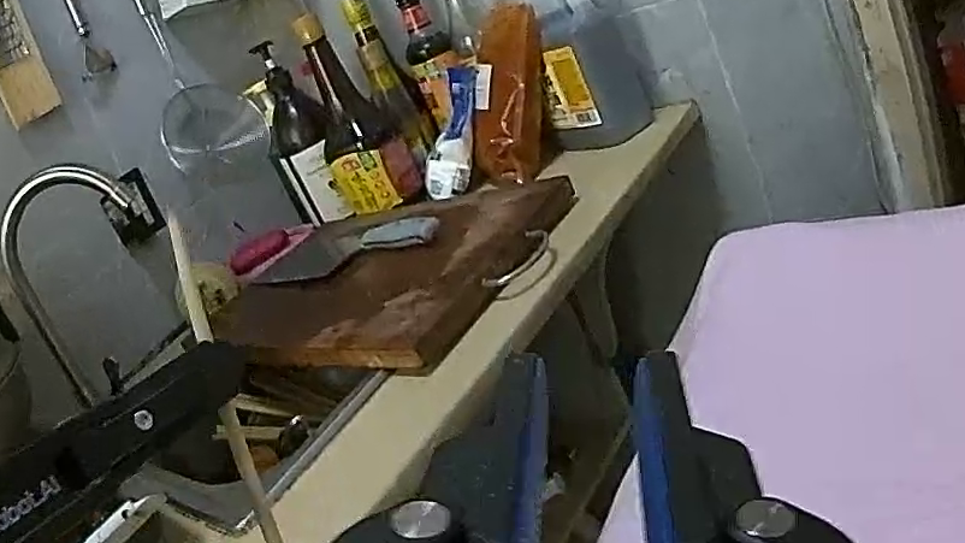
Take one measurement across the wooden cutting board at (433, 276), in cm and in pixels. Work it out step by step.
Real size ~ 31.2 cm
Endpoints: (267, 364), (571, 205)
Size in pixels = sqrt((571 - 267)**2 + (364 - 205)**2) = 343 px
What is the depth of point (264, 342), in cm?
62.1
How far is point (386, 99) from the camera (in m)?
0.893
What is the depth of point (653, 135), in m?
0.804
